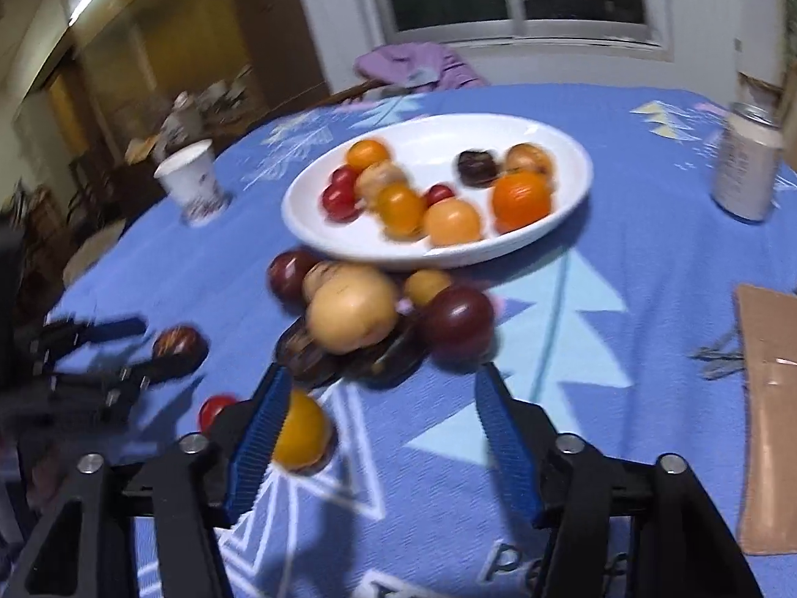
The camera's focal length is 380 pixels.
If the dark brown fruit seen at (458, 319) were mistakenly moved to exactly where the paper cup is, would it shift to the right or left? left
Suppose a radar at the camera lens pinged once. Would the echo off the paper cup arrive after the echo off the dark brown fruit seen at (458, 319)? yes
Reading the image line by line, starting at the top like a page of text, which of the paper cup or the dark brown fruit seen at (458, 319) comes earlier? the paper cup
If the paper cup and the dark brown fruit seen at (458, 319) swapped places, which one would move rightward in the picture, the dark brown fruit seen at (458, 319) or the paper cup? the paper cup
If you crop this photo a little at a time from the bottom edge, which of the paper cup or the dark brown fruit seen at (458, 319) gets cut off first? the dark brown fruit
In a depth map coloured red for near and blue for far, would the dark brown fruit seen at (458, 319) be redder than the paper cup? yes
